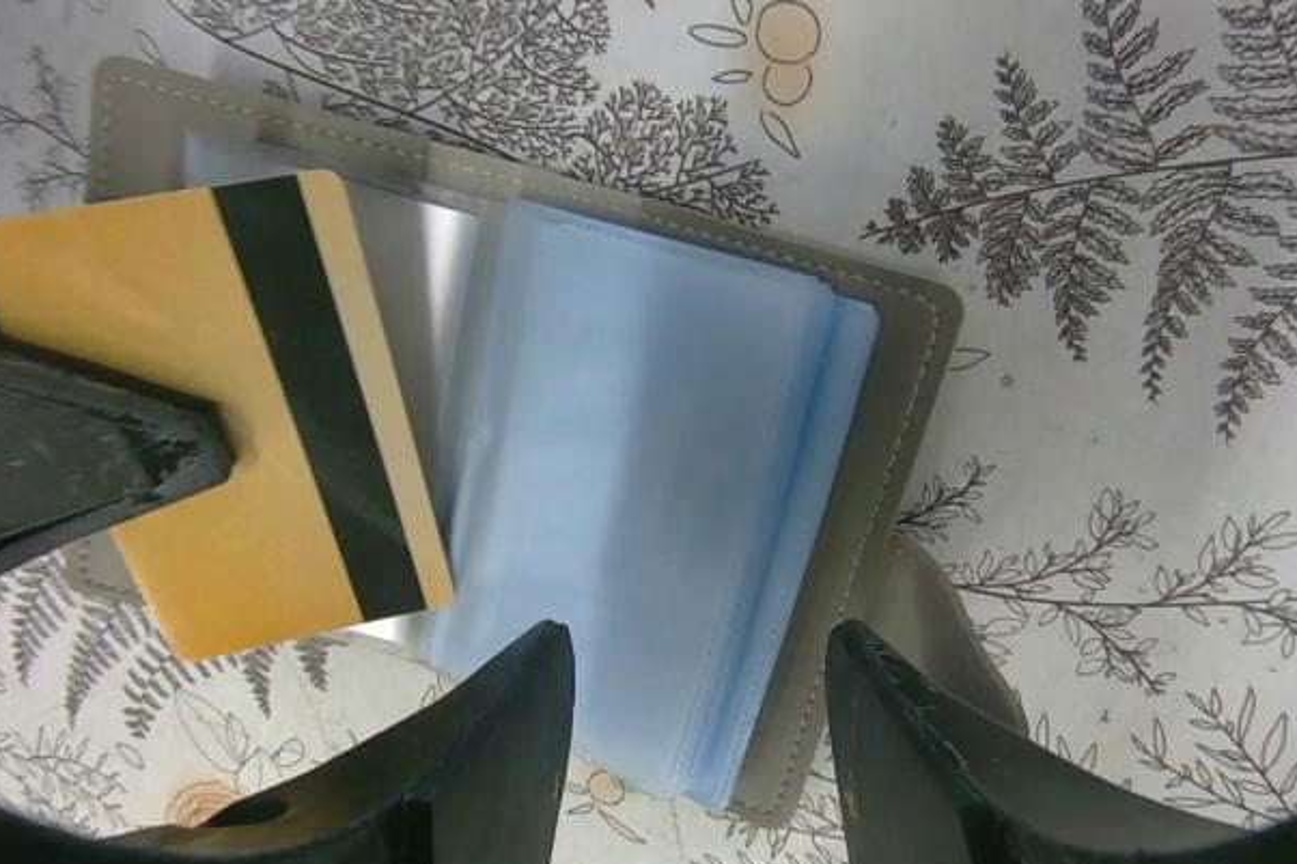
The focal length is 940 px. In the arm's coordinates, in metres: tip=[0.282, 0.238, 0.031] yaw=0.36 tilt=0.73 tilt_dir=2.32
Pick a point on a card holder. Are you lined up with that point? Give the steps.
Card holder: pixel (158, 108)
Spot straight below the gripper: (735, 607)
Error right in the image ~ -0.128 m
Error up in the image ~ 0.095 m
Image right, in the arm's axes = (cos(yaw), sin(yaw)) = (cos(0.36), sin(0.36)) = (0.936, 0.352)
Image up, in the arm's axes = (-sin(yaw), cos(yaw)) = (-0.352, 0.936)
Move = error right * image right + error up * image up = -0.128 * (0.936, 0.352) + 0.095 * (-0.352, 0.936) = (-0.153, 0.044) m
Target = tip + move = (0.282, 0.238) + (-0.153, 0.044) = (0.129, 0.282) m
Length of the move = sqrt((-0.153)**2 + 0.044**2) = 0.159 m
Lined up (within 0.02 m)? 0.159 >= 0.02, so no
